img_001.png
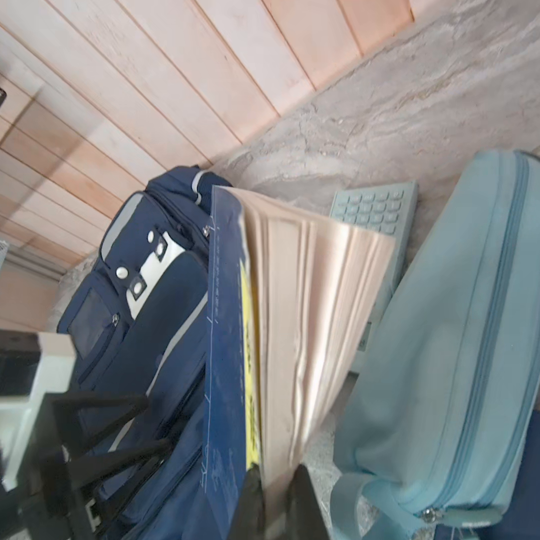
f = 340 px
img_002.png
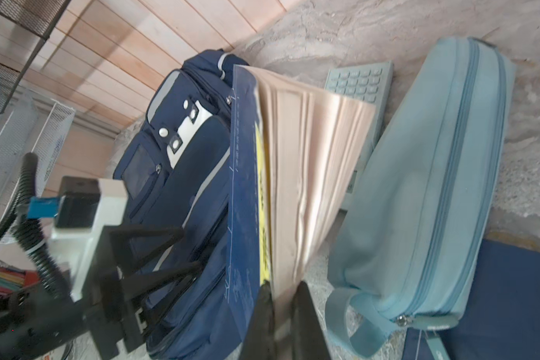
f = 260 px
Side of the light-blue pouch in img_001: right.
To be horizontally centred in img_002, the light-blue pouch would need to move left.
